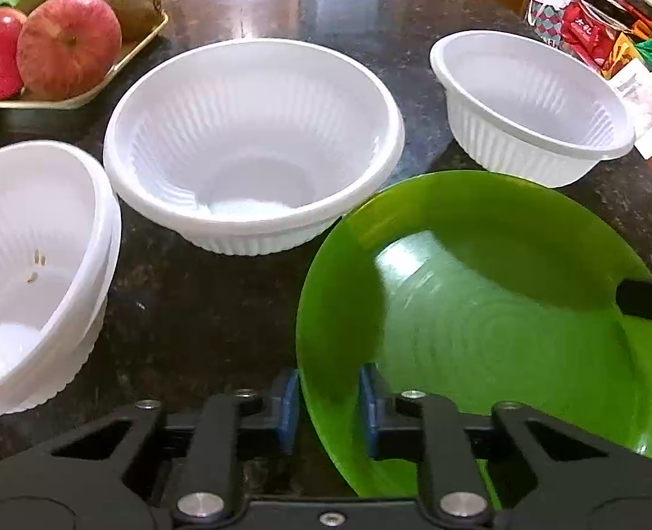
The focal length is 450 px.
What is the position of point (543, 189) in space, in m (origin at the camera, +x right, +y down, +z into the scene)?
(0.116, -0.041, 0.216)

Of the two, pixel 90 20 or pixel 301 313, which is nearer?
pixel 301 313

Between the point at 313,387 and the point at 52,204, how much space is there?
0.471ft

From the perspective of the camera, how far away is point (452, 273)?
0.686ft

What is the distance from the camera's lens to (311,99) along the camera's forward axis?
0.222 metres

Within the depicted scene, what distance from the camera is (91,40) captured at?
247 millimetres

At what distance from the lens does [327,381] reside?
165 mm

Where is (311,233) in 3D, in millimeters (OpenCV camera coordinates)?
(-6, -13, 184)

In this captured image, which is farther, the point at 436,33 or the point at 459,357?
the point at 436,33

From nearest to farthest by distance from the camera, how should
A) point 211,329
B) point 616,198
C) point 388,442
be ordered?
1. point 388,442
2. point 211,329
3. point 616,198

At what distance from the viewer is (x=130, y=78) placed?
307 millimetres

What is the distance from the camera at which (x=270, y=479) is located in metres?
0.156

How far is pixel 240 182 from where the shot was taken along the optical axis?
241 mm

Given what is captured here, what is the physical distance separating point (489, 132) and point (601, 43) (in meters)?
1.912

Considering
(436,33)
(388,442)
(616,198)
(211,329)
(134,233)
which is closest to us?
(388,442)

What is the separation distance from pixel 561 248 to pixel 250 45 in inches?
7.79

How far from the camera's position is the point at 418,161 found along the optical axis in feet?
0.856

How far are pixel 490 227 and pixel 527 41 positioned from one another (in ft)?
0.479

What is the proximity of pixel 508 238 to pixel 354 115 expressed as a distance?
10.2 cm

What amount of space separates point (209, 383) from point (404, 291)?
0.096 m

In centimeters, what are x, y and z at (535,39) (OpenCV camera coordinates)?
(22.3, -24.3, 39.4)

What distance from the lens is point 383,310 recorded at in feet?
0.642

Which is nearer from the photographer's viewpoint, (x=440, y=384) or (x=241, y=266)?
(x=440, y=384)
